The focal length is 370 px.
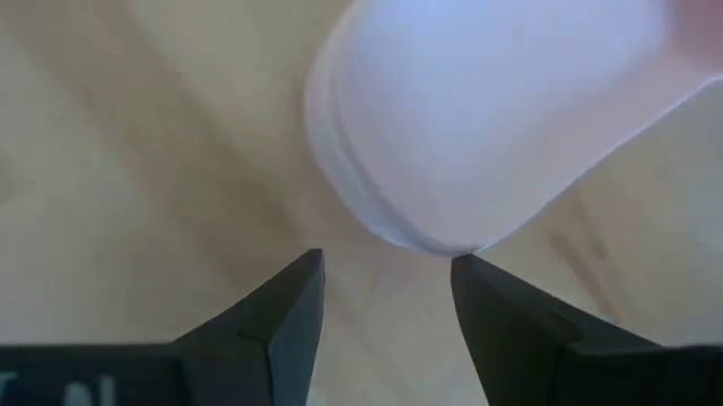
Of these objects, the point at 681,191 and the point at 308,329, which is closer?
the point at 308,329

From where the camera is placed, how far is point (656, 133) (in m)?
0.162

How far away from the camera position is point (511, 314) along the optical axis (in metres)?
0.071

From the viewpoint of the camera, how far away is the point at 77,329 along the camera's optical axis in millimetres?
108

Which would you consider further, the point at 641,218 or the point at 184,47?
the point at 641,218

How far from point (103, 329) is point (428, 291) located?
0.107 m

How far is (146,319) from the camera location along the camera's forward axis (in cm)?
11.3

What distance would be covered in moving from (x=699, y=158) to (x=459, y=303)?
0.159 meters

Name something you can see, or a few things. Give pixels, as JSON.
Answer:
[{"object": "light pink soft slide sandal", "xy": [486, 113]}]

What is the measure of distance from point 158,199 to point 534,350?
4.19 inches

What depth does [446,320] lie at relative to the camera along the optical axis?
14.2 centimetres

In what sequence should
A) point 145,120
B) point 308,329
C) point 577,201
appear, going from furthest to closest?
point 577,201 → point 145,120 → point 308,329

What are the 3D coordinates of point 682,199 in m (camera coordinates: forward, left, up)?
(0.169, -0.150, 0.002)

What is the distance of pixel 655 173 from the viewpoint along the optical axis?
0.163m

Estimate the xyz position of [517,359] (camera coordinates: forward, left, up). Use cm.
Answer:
(6.9, -3.0, -2.9)

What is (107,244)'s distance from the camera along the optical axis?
0.109 m

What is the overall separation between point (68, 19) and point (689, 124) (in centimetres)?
24.2

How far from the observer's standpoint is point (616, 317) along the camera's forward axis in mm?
164
